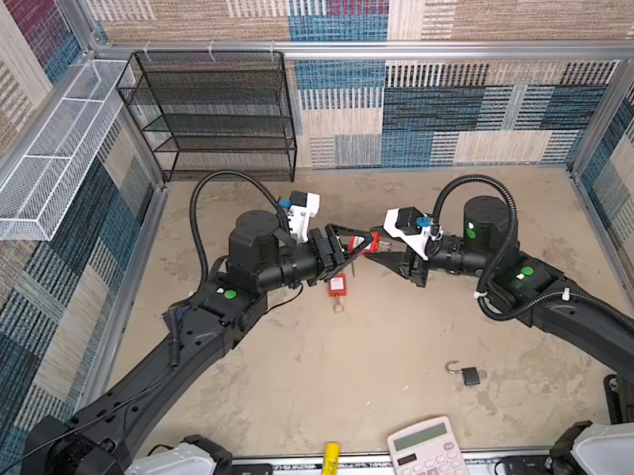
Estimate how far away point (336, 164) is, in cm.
126.1
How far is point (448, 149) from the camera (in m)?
1.25
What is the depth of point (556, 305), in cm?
53.5
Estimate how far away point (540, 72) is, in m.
1.07
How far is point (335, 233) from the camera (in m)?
0.65
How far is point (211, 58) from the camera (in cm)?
95.3
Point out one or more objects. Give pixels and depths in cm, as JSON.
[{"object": "white wire mesh basket", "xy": [34, 200], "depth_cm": 71.8}, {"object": "small black padlock", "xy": [470, 374], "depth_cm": 85.8}, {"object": "black mesh shelf rack", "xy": [188, 105], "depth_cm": 110.5}]
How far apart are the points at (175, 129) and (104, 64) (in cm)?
22.3
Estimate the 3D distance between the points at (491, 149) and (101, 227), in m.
1.02
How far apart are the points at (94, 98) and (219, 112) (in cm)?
29.2
